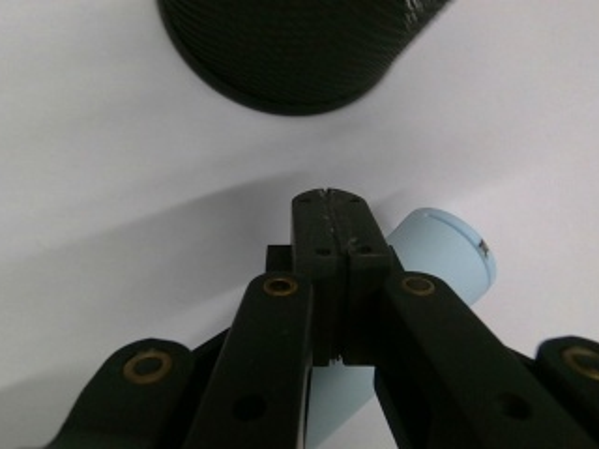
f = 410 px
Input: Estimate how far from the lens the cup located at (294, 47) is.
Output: Its depth is about 0.099 m.
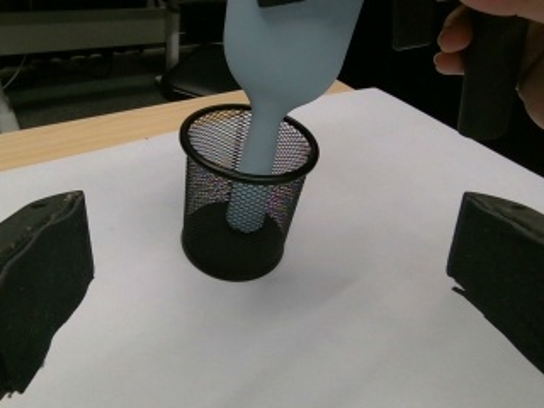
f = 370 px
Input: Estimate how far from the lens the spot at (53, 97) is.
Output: Its depth is about 1.570 m.
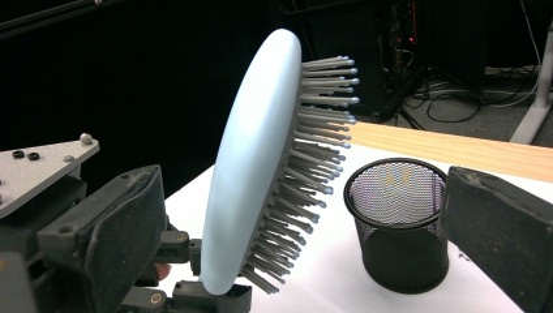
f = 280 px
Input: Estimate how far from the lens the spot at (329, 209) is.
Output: Its depth is about 0.389 m.
